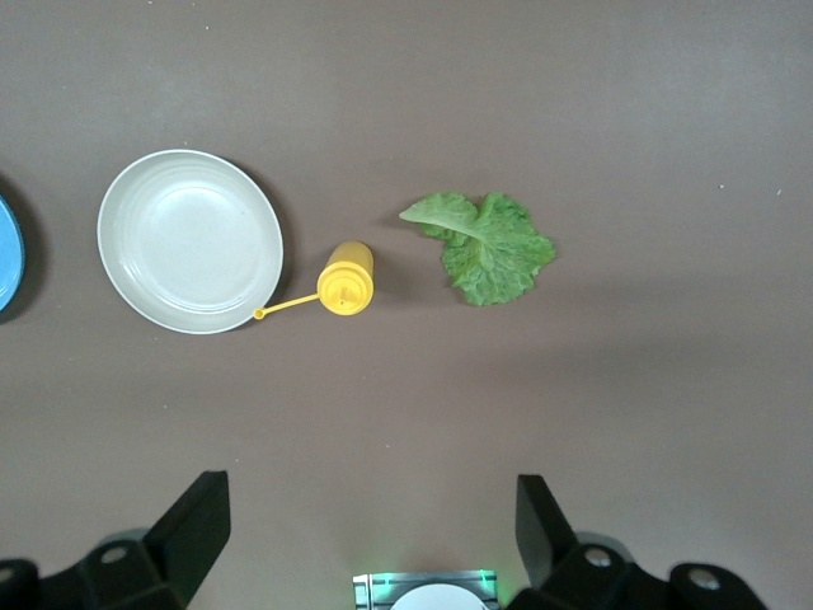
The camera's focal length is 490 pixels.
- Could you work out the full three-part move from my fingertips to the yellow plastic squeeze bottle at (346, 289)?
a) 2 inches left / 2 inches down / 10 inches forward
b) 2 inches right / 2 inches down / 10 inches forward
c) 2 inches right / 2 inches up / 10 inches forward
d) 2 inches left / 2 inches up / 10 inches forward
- d)
